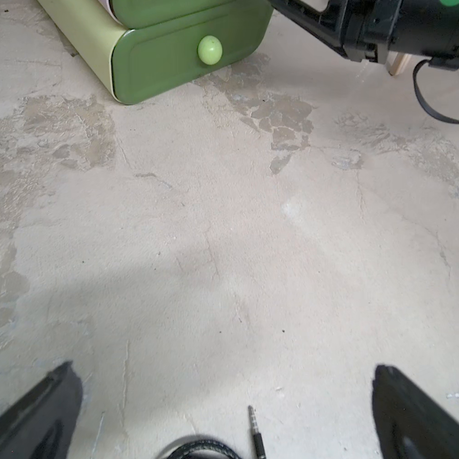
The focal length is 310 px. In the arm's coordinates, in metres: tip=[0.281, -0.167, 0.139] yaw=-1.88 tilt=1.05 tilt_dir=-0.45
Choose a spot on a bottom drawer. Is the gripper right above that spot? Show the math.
Bottom drawer: at (141, 61)
Spot straight below the gripper: (181, 399)
Offset right in the image ≈ -0.059 m
Offset up in the image ≈ 0.223 m
Image right, in the arm's axes = (cos(yaw), sin(yaw)) = (cos(-1.88), sin(-1.88)) = (-0.304, -0.953)
Image up, in the arm's axes = (-sin(yaw), cos(yaw)) = (0.953, -0.304)
Move = offset right * image right + offset up * image up = -0.059 * (-0.304, -0.953) + 0.223 * (0.953, -0.304) = (0.230, -0.012) m
New position = tip + move = (0.281, -0.167) + (0.230, -0.012) = (0.511, -0.179) m
Length of the move = sqrt(0.230^2 + (-0.012)^2) = 0.230 m
Lined up (within 0.02 m)? 0.230 >= 0.02, so no
